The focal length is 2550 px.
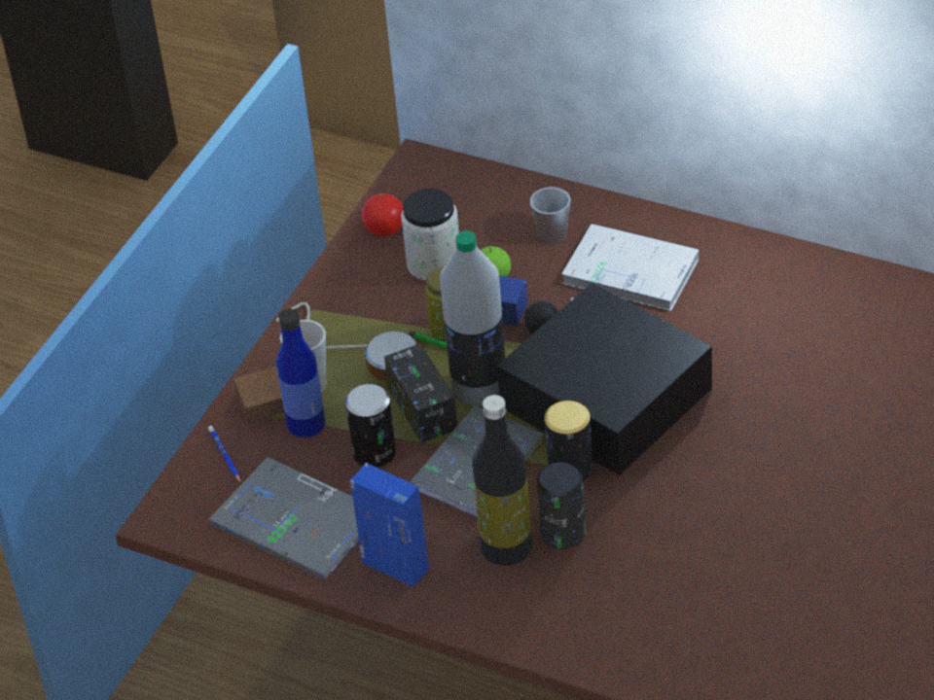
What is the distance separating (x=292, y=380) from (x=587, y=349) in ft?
1.475

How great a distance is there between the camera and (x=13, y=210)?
5.312 meters

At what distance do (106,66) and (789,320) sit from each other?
5.768 ft

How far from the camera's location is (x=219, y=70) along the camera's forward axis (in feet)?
18.375

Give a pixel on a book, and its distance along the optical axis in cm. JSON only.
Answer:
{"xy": [291, 517], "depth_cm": 377.9}

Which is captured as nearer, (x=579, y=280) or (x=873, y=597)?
(x=873, y=597)

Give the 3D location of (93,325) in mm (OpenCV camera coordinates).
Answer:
(-584, -39, 3988)

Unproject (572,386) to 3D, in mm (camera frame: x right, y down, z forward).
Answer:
(158, 55, 3818)

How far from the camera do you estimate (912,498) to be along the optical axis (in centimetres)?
374.0

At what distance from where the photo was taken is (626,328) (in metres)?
3.899

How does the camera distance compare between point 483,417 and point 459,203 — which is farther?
point 459,203

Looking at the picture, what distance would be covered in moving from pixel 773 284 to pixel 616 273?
0.253 meters

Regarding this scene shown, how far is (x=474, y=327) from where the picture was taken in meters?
3.813

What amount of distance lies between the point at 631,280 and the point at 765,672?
796 millimetres

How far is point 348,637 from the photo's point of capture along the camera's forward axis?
443.9 centimetres

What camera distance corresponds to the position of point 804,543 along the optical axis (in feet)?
12.111

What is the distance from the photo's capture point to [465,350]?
385.0 centimetres

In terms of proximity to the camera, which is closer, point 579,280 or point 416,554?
point 416,554
